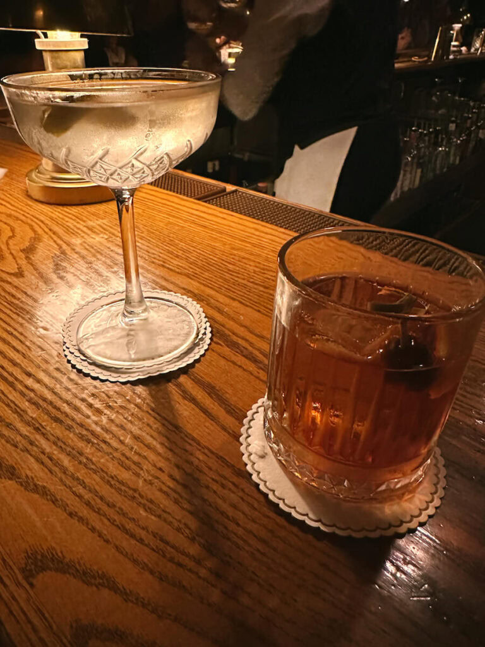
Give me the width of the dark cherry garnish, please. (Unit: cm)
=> 2.0
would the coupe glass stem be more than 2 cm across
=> nope
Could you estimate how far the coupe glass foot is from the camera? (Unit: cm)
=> 41.4
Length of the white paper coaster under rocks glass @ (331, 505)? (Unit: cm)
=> 8.5
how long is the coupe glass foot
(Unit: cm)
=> 7.4
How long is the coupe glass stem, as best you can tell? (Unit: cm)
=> 8.1
